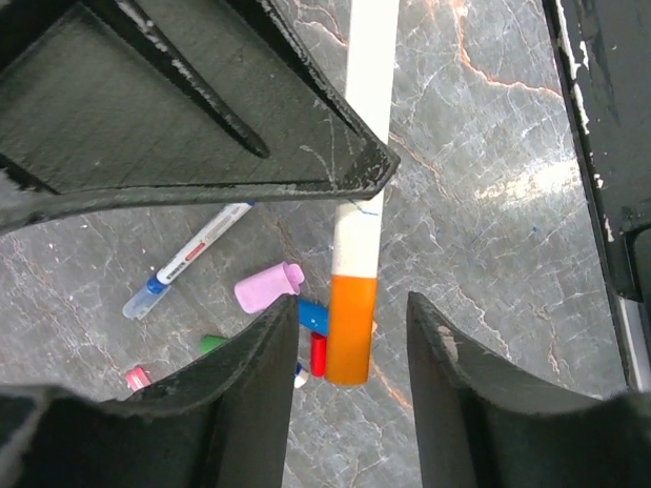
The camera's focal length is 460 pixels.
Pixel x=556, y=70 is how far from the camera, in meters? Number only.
0.253

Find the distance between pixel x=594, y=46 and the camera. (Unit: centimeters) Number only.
24.5

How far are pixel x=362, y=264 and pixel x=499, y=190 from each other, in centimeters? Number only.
18.4

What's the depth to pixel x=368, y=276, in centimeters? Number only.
12.5

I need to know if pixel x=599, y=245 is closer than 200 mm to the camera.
no

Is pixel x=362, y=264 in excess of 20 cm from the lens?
no

